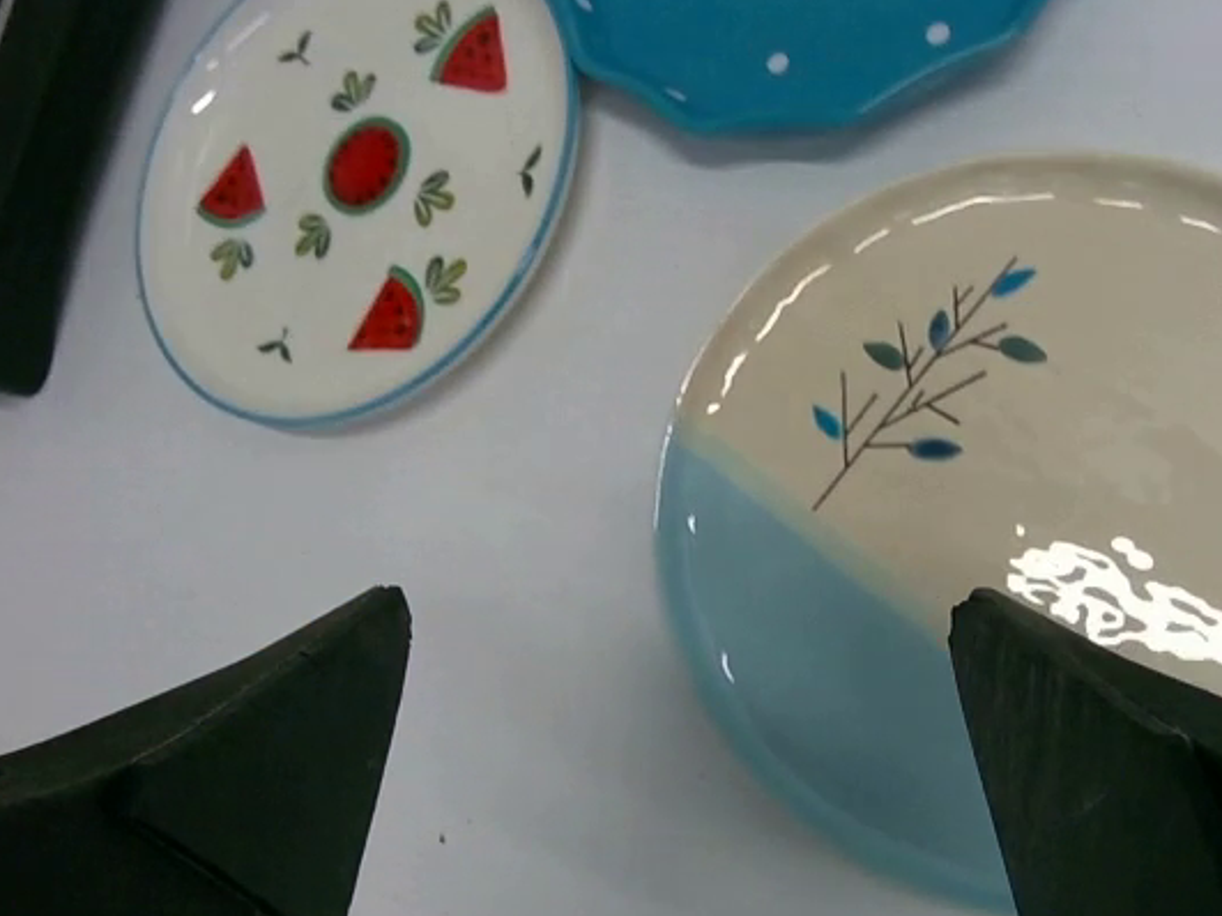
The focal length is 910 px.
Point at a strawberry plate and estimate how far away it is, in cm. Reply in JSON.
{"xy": [357, 169], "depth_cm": 35.2}
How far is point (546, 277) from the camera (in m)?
0.321
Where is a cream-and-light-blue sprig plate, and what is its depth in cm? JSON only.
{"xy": [1025, 491], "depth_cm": 24.7}
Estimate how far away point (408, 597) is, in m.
0.319
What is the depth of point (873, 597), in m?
0.257
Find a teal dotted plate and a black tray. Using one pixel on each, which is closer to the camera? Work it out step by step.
Teal dotted plate: pixel (818, 8), depth ≈ 29.3 cm
Black tray: pixel (24, 123), depth ≈ 37.7 cm
Depths: 29.3 < 37.7
Closer: teal dotted plate
